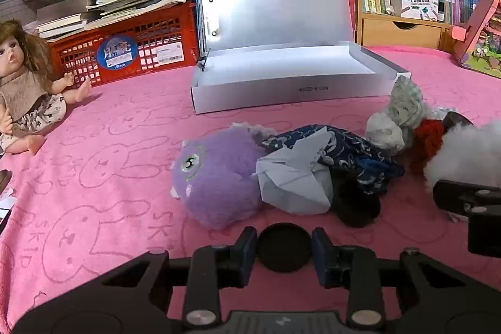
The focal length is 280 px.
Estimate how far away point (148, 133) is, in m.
0.30
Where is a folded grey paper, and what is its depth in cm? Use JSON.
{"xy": [293, 183], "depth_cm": 16.6}
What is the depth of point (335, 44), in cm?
53.2
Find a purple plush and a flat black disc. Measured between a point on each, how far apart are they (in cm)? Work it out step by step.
Purple plush: at (216, 178), depth ≈ 17.8 cm
Flat black disc: at (284, 247), depth ≈ 15.9 cm
Gap across the image ≈ 5.9 cm
Depth gap = 17.8 - 15.9 = 1.9 cm
Total distance = √(gap across the image² + depth gap²) = √(5.9² + 1.9²) = 6.2 cm
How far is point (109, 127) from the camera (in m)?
0.33
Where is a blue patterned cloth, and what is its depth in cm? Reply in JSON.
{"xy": [344, 153], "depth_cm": 18.4}
